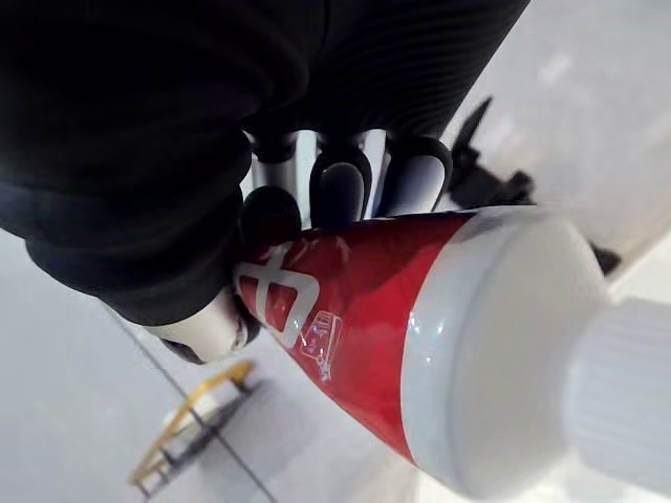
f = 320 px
Give the depth of the toothpaste tube at (346, 335) relative to the camera.
a: 1.5 centimeters
b: 5.5 centimeters
c: 2.8 centimeters
Answer: b
How far into the scene is pixel (348, 231), counting from the camera?
a: 6.6 centimeters
b: 11.5 centimeters
Answer: a
I want to know how far pixel (439, 219) is from the camera.
a: 9.9 centimeters
b: 2.8 centimeters
c: 5.2 centimeters
Answer: c
Is the separation between pixel (116, 337) and the camera under 110 centimeters?
a: Yes
b: No
Answer: a
